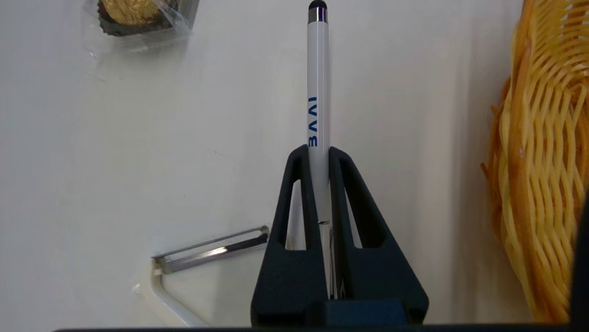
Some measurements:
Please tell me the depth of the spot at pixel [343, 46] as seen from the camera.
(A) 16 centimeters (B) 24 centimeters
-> (A)
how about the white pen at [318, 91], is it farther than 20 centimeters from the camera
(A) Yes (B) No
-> (B)
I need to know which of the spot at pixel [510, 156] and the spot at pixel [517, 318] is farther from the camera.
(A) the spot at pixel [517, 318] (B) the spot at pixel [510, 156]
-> (A)
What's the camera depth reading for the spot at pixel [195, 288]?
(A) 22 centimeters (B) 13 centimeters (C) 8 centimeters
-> (B)
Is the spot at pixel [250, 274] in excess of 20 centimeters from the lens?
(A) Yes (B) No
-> (B)
